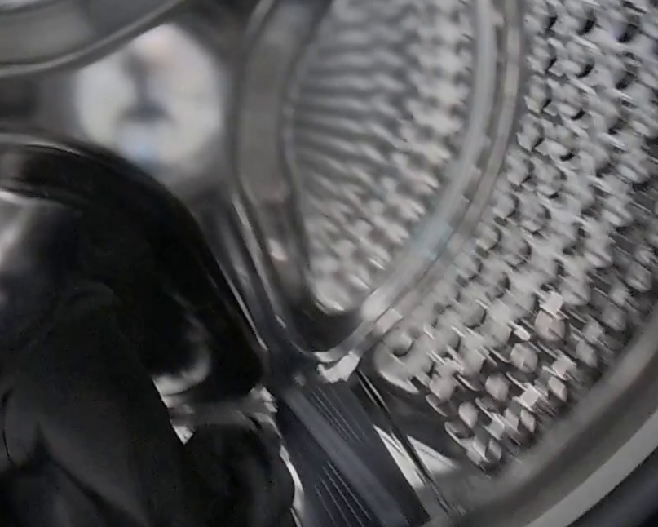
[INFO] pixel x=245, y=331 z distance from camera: 12.3 inches
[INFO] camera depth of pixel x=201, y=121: 8.4 inches
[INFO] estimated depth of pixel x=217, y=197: 9.5 inches
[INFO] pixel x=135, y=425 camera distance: 7.0 inches
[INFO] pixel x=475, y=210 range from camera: 13.2 inches
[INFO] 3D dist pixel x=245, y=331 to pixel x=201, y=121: 6.3 inches
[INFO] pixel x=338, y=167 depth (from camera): 11.2 inches
